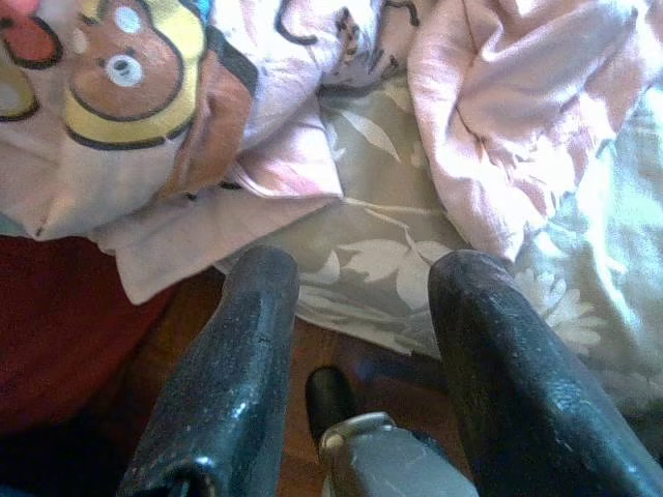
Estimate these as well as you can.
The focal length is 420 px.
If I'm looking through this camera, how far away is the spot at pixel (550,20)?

Its depth is about 22.3 centimeters.

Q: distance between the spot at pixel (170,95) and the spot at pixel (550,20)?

Straight line: 19.9 centimeters.

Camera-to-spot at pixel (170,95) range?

18.8 centimeters from the camera.

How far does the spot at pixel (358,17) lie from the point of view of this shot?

Approximately 23.2 centimeters.

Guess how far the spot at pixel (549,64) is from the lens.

Around 23.9 centimeters.

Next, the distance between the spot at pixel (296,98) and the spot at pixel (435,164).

Around 8.8 centimeters, point to point.

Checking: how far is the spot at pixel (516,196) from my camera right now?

Approximately 25.2 centimeters.

